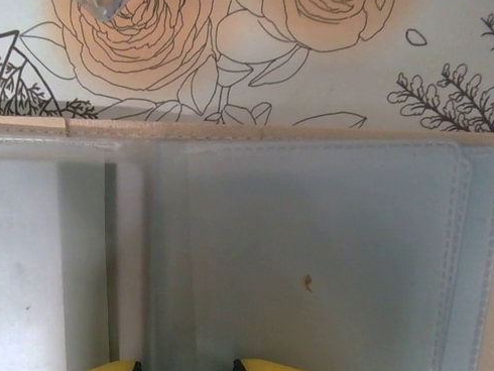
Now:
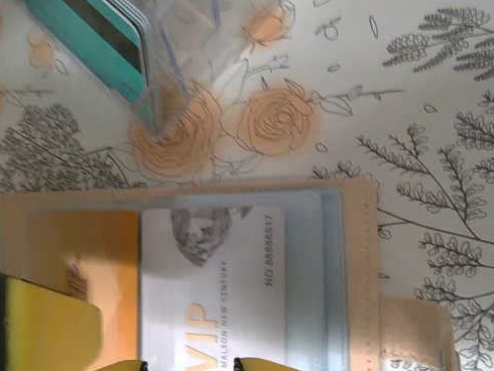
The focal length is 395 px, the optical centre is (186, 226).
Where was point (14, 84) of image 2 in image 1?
out of view
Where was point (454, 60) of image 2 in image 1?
out of view
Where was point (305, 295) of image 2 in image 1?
[389, 302]
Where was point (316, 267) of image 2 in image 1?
[410, 255]
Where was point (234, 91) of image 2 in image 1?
out of view
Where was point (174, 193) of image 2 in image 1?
[146, 119]
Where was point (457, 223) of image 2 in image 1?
out of view
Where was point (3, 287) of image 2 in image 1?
moved
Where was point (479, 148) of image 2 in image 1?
out of view
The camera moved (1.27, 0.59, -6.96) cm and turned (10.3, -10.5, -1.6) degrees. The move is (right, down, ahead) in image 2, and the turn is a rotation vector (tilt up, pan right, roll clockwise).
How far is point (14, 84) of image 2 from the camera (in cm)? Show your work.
Match in image 1: out of view, so can't triangulate
Estimated depth: about 18.8 cm
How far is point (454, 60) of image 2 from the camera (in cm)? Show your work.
Match in image 1: out of view, so can't triangulate
Estimated depth: about 13.3 cm
